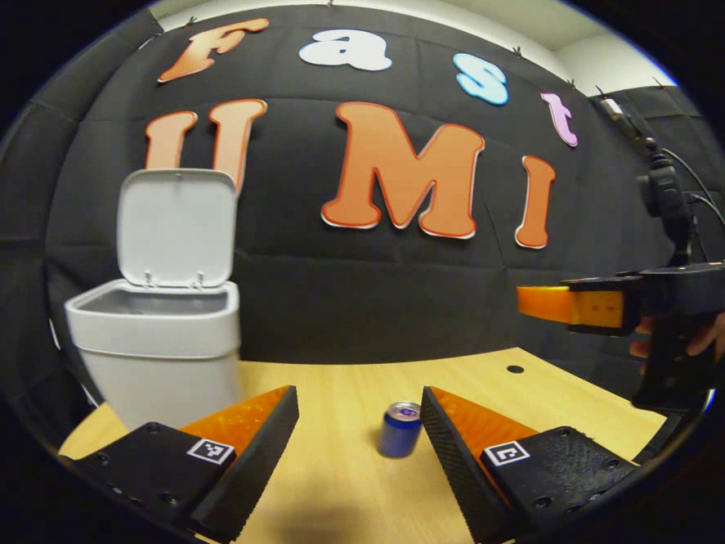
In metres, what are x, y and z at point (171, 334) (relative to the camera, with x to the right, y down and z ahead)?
(-0.185, 0.069, 0.195)

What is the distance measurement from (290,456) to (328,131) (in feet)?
2.331

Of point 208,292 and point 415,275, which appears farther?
point 415,275

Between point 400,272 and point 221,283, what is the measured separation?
0.384 meters

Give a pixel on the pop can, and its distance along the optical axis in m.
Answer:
(400, 429), 0.310 m

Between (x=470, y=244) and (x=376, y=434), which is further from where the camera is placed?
(x=470, y=244)

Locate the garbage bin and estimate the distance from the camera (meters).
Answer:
(159, 356), 0.189 meters

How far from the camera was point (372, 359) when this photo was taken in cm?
65.6

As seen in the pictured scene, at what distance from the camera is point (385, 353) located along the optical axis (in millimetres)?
657

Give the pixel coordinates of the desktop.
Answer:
[343,494]

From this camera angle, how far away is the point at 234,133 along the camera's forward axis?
0.431m

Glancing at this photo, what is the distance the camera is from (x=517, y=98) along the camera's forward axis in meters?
0.526

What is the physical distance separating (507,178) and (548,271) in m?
0.365

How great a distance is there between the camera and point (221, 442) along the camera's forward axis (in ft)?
0.227

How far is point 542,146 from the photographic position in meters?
0.575

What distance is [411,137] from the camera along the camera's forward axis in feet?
1.685

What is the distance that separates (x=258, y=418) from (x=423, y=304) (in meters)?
0.570

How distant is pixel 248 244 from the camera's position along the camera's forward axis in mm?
516

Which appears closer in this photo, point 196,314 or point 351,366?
point 196,314

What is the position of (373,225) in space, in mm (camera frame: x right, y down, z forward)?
(23, -113, 545)
